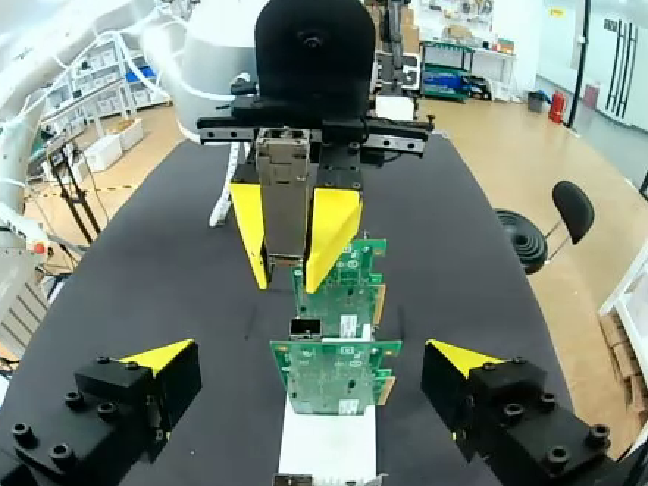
(1) How far away from the viewer does the spot at 227,345 sit?
[a] 13.9cm [b] 30.4cm
Solution: [b]
(2) Which is closer to where the photo was taken from, the spot at 150,422 or the spot at 125,272?
[a] the spot at 150,422 [b] the spot at 125,272
Solution: [a]
(3) Tell me the distance from the viewpoint to the spot at 495,88.
[a] 201.4cm [b] 332.3cm [c] 122.0cm
Solution: [b]
(4) Would the spot at 456,294 be more than 18cm from the camera in this shot?
[a] No [b] Yes
Solution: [b]
(5) What's the distance from my viewpoint to the spot at 77,216?
[a] 132.5cm [b] 271.5cm
Solution: [a]
(6) Camera-to-spot at 562,137 range?
[a] 513.6cm [b] 261.0cm [c] 132.6cm [d] 1010.7cm
Solution: [b]
(7) If I drew a straight line from the spot at 495,88 to the spot at 125,272, how long would it be?
[a] 445.1cm [b] 2027.7cm [c] 208.6cm [d] 950.1cm
Solution: [a]
